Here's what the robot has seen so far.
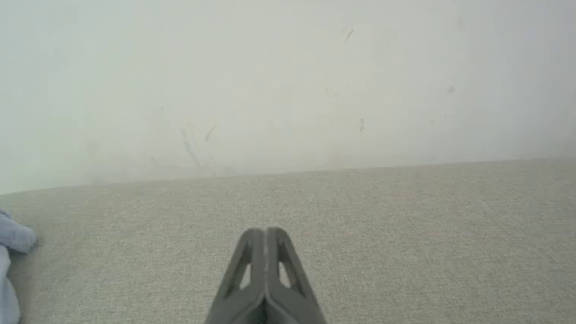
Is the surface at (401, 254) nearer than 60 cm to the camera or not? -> yep
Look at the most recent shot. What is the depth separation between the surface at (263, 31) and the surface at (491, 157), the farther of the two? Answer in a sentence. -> The extra depth of the surface at (491, 157) over the surface at (263, 31) is 12.4 cm.
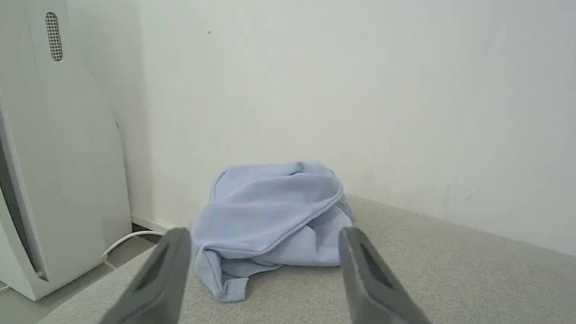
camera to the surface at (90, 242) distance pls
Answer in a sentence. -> The surface at (90, 242) sits 93.1 cm from the camera.
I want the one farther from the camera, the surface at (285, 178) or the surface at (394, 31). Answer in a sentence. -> Of the surface at (285, 178) and the surface at (394, 31), the more remote from the camera is the surface at (394, 31).
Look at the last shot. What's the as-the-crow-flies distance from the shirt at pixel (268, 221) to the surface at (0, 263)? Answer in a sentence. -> The estimated distance from the surface at (0, 263) to the shirt at pixel (268, 221) is 81.7 cm.
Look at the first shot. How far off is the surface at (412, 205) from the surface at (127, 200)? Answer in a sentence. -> The 3D distance between the surface at (127, 200) and the surface at (412, 205) comes to 29.8 cm.
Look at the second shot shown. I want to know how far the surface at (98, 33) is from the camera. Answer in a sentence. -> In camera coordinates, the surface at (98, 33) has a depth of 97.4 cm.
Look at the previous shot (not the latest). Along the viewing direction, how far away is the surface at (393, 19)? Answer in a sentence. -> The camera is separated from the surface at (393, 19) by 50.2 cm.
